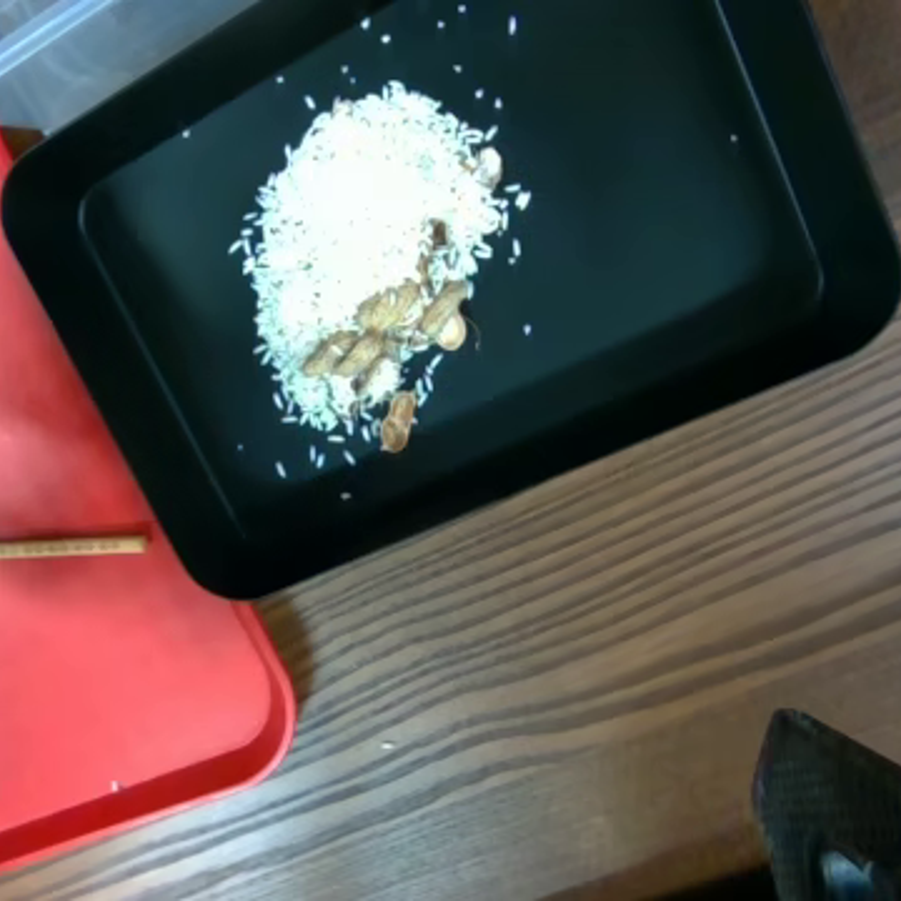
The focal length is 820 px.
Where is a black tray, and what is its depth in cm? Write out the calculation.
Position in the image: (704, 279)
Endpoints: (83, 372), (826, 67)
Apparent size = sqrt((826 - 83)^2 + (372 - 67)^2) = 803 px
Real size: about 27.0 cm
Depth = focal length * real size / apparent size = 820 * 27.0 / 803 = 27.6 cm
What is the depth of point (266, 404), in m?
0.334
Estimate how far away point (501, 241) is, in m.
0.301
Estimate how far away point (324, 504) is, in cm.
34.0
